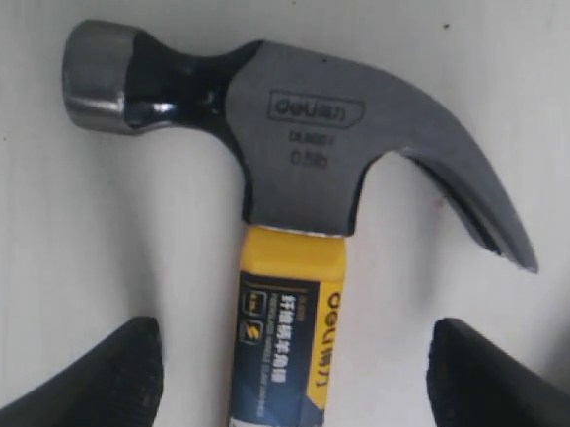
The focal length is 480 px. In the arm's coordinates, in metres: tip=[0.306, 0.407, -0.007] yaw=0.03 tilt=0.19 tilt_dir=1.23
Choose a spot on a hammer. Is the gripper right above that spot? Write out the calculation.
Hammer: pixel (306, 118)
Where the gripper would land: (300, 354)
Offset right in the image ≈ -0.001 m
Offset up in the image ≈ 0.057 m
Image right, in the arm's axes = (cos(yaw), sin(yaw)) = (cos(0.03), sin(0.03)) = (1.000, 0.030)
Image up, in the arm's axes = (-sin(yaw), cos(yaw)) = (-0.030, 1.000)
Move = offset right × image right + offset up × image up = -0.001 × (1.000, 0.030) + 0.057 × (-0.030, 1.000) = (-0.003, 0.057) m
Goal = tip + move = (0.306, 0.407) + (-0.003, 0.057) = (0.303, 0.464) m
Distance to move = √((-0.003)² + 0.057²) = 0.057 m
Lined up (within 0.02 m)? 0.057 ≥ 0.02, so no
